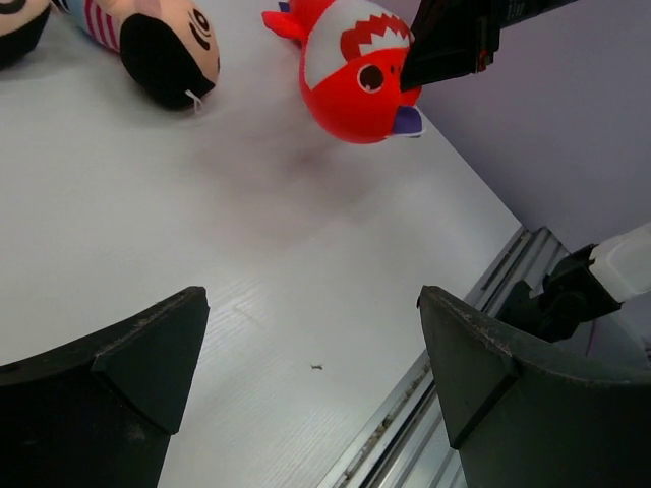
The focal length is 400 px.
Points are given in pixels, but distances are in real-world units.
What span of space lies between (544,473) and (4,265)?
0.361 metres

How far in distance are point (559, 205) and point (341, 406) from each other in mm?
596

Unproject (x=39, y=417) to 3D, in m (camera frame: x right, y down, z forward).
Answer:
(-0.047, 0.027, 0.064)

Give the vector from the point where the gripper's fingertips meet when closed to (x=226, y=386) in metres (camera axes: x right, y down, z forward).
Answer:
(-0.079, 0.098, 0.182)

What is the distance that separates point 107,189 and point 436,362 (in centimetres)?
35.0

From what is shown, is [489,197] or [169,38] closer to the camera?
[169,38]

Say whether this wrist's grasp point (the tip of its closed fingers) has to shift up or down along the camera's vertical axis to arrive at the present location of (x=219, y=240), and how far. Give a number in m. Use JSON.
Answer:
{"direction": "up", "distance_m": 0.025}

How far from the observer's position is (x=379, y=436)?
1.246 ft

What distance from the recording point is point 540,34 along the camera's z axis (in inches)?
25.21

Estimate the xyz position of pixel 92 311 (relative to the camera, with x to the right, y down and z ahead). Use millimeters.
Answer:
(-185, 48, 309)

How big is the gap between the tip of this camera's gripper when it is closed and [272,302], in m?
0.251

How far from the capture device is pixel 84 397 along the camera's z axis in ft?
0.248

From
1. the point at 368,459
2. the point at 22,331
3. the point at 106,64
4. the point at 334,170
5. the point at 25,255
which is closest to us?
the point at 22,331

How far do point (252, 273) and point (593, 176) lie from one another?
0.621m

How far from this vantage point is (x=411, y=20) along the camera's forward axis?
29.85 inches

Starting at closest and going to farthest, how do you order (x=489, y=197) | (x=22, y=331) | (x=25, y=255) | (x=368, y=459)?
(x=22, y=331)
(x=25, y=255)
(x=368, y=459)
(x=489, y=197)

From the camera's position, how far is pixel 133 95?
0.437m

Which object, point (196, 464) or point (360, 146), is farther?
point (360, 146)

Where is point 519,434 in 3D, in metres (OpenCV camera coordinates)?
(0.036, 0.035, 0.074)

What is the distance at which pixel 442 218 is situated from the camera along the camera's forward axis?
61.5cm

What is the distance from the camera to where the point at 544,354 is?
0.267 ft

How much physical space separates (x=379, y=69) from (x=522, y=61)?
477 millimetres

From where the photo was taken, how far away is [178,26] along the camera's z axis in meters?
0.370

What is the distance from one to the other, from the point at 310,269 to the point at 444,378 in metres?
0.321

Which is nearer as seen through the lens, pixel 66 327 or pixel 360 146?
pixel 66 327

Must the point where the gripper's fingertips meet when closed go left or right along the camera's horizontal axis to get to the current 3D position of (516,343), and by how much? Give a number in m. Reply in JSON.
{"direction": "right", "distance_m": 0.048}

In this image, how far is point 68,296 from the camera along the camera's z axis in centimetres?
30.6
